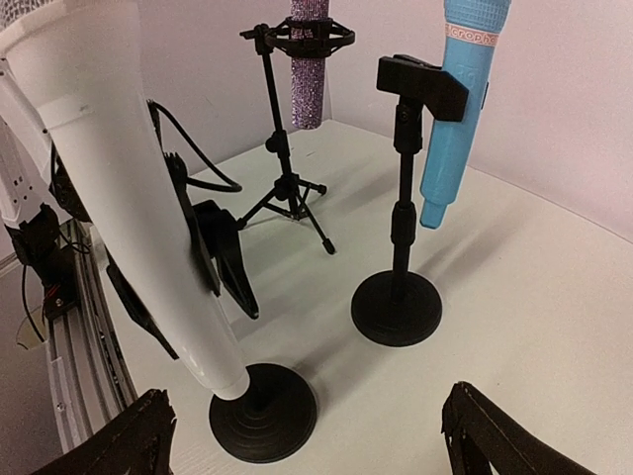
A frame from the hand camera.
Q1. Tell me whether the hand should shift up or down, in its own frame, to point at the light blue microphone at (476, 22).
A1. Move the gripper up.

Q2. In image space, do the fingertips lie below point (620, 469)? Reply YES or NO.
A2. NO.

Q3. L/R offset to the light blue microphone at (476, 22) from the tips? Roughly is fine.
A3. Approximately 10 centimetres right.

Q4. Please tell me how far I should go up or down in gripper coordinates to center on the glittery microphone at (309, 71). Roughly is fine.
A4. Move 10 centimetres up.

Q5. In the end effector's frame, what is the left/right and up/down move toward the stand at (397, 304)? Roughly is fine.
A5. Move 11 centimetres right and 15 centimetres down.

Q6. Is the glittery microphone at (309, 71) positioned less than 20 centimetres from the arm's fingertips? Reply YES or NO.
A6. NO.

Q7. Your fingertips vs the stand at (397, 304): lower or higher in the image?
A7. In the image, the fingertips appear lower than the stand at (397, 304).

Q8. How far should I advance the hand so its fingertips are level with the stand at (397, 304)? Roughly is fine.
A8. About 25 centimetres, forward only.

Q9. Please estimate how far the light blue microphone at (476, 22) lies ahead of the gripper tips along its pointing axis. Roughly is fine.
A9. Approx. 14 centimetres.

